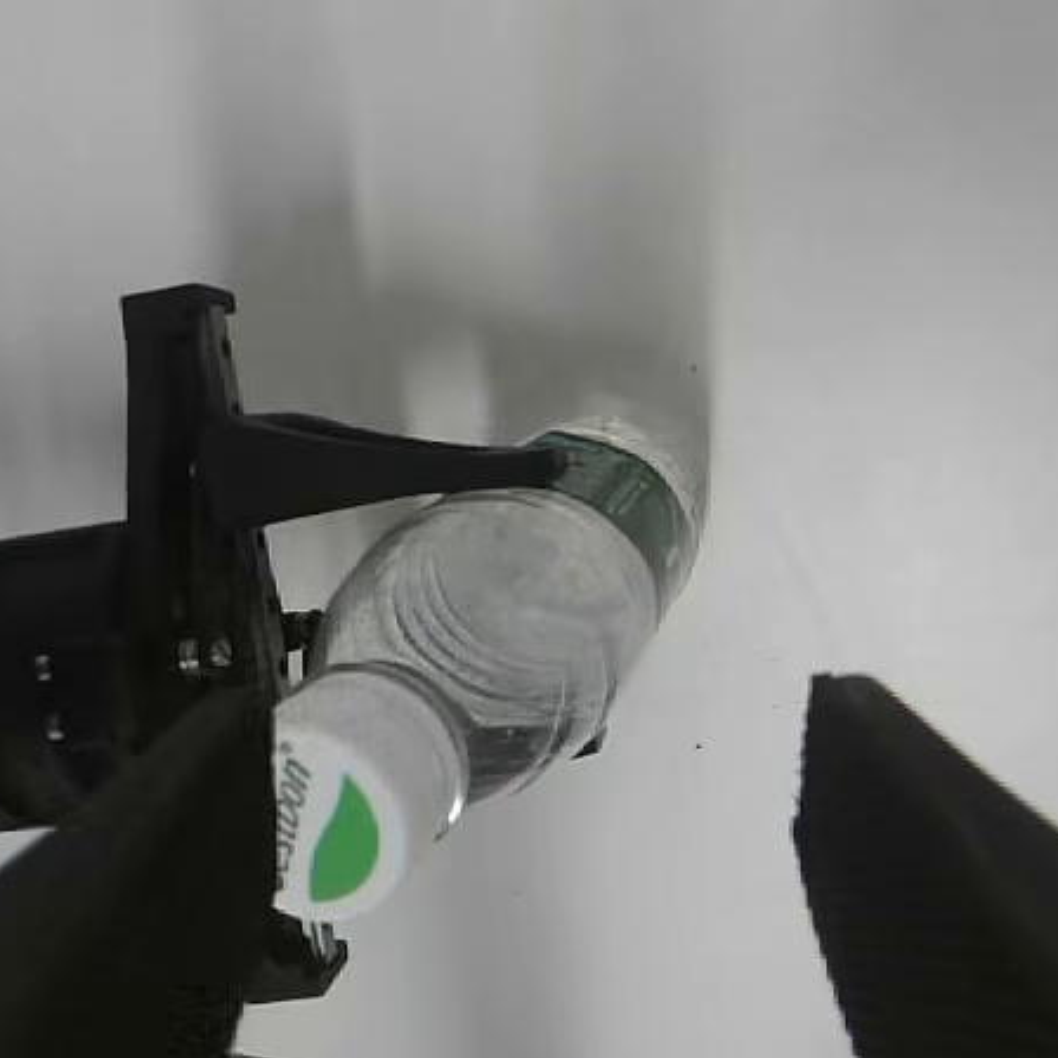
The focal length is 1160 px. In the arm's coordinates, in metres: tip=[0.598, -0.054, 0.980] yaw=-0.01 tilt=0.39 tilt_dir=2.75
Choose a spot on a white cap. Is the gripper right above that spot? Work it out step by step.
White cap: at (369, 761)
Spot straight below the gripper: (805, 416)
Error right in the image ≈ -0.036 m
Error up in the image ≈ -0.020 m
Image right, in the arm's axes = (cos(yaw), sin(yaw)) = (cos(-0.01), sin(-0.01)) = (1.000, -0.010)
Image up, in the arm's axes = (-sin(yaw), cos(yaw)) = (0.010, 1.000)
Move = error right × image right + error up × image up = -0.036 × (1.000, -0.010) + (-0.020) × (0.010, 1.000) = (-0.036, -0.020) m
Goal = tip + move = (0.598, -0.054) + (-0.036, -0.020) = (0.562, -0.074) m
Distance to move = √((-0.036)² + (-0.020)²) = 0.041 m
Lined up (within 0.02 m)? 0.041 ≥ 0.02, so no
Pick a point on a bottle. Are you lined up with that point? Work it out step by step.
Bottle: at (480, 638)
Spot straight below the gripper: (805, 416)
Error right in the image ≈ -0.037 m
Error up in the image ≈ -0.017 m
Image right, in the arm's axes = (cos(yaw), sin(yaw)) = (cos(-0.01), sin(-0.01)) = (1.000, -0.010)
Image up, in the arm's axes = (-sin(yaw), cos(yaw)) = (0.010, 1.000)
Move = error right × image right + error up × image up = -0.037 × (1.000, -0.010) + (-0.017) × (0.010, 1.000) = (-0.037, -0.017) m
Goal = tip + move = (0.598, -0.054) + (-0.037, -0.017) = (0.561, -0.071) m
Distance to move = √((-0.037)² + (-0.017)²) = 0.041 m
Lined up (within 0.02 m)? 0.041 ≥ 0.02, so no
